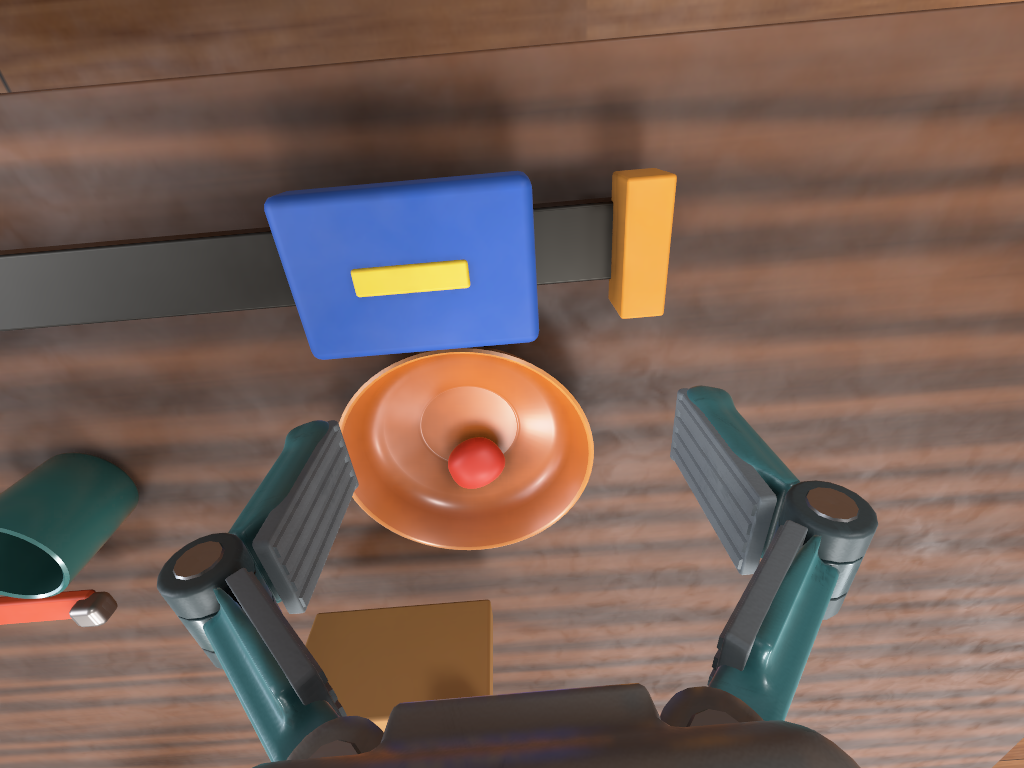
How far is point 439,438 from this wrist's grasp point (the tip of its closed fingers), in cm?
23.5

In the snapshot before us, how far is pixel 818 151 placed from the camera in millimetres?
273

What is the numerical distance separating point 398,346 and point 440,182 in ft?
0.291

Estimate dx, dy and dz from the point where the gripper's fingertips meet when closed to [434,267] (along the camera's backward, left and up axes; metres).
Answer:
(-0.094, 0.039, 0.075)

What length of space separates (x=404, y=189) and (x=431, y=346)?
3.21 inches

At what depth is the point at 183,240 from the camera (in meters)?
0.258

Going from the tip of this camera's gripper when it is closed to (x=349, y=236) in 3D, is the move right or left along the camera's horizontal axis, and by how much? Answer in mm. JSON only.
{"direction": "left", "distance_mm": 79}

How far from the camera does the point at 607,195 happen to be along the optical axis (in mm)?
281

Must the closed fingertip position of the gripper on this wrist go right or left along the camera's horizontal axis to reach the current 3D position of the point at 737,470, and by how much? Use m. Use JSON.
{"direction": "right", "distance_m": 0.050}

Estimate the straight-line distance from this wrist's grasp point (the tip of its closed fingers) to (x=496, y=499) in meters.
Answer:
0.259

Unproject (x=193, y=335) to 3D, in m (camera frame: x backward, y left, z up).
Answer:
(-0.318, 0.223, 0.034)

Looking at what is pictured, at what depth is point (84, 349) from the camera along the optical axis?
0.320 m

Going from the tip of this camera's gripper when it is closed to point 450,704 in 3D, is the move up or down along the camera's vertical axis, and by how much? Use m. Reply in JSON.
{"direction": "down", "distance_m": 0.023}

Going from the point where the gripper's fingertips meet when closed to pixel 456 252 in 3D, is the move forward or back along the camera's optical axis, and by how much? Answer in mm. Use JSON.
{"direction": "forward", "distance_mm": 93}

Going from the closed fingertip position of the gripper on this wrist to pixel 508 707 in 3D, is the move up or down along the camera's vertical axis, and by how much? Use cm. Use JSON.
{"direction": "down", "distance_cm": 2.3}

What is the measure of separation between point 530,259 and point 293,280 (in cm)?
12.2

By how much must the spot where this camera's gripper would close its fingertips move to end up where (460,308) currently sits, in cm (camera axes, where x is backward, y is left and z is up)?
(-10.8, 2.7, 5.6)

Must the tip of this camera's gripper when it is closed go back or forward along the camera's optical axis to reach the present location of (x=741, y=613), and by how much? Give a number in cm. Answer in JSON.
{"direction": "back", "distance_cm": 6.5}

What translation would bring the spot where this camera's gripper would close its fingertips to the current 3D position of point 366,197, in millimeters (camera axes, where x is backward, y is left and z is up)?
(-79, 68, 104)

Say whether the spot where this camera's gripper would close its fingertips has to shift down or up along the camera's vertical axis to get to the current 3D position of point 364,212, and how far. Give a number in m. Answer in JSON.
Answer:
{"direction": "up", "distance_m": 0.098}
